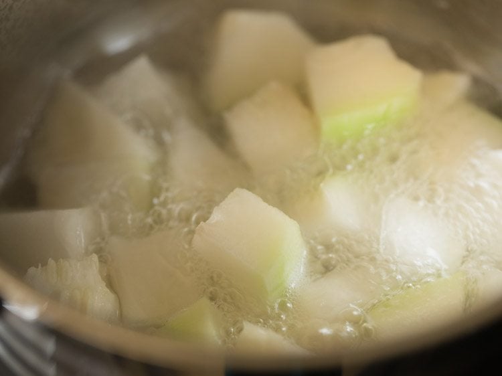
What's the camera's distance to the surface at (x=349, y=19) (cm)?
37 centimeters
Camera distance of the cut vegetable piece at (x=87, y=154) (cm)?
31 centimeters
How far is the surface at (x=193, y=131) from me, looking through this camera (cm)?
32 centimeters
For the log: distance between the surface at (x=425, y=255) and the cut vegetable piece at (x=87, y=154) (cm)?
12 centimeters
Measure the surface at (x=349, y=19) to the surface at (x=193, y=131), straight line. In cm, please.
9 centimeters
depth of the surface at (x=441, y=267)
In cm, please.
28 centimeters
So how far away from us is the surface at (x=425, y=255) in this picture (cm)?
28 centimeters
